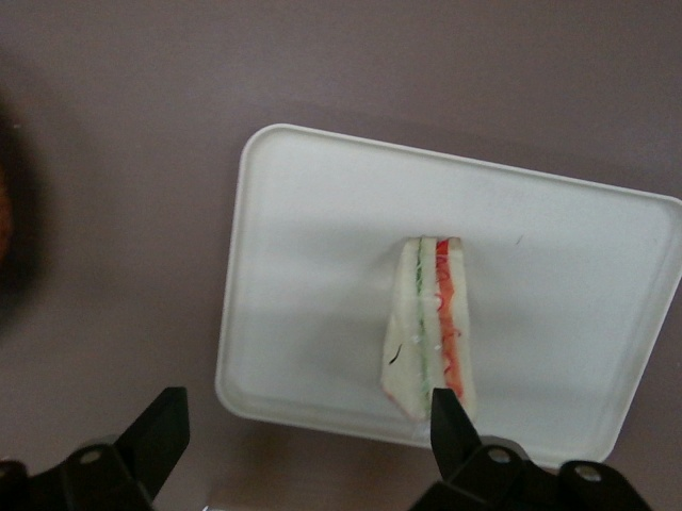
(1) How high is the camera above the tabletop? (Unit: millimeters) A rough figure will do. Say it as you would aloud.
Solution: three hundred fifty-one millimetres
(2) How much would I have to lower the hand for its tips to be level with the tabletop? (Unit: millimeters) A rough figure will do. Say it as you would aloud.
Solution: two hundred four millimetres
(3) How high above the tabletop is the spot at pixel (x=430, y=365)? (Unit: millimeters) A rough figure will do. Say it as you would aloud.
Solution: fifty millimetres
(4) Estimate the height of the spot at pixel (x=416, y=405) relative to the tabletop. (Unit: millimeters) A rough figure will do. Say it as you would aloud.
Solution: fifty-six millimetres
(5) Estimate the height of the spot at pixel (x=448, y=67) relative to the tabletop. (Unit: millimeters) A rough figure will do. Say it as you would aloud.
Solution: zero millimetres
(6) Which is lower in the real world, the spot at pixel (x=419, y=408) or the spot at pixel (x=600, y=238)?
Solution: the spot at pixel (x=600, y=238)
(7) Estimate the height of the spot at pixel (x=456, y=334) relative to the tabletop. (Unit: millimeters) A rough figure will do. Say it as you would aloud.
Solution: forty-three millimetres
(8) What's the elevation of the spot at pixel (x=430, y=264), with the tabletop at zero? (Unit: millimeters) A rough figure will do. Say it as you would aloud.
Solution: nineteen millimetres
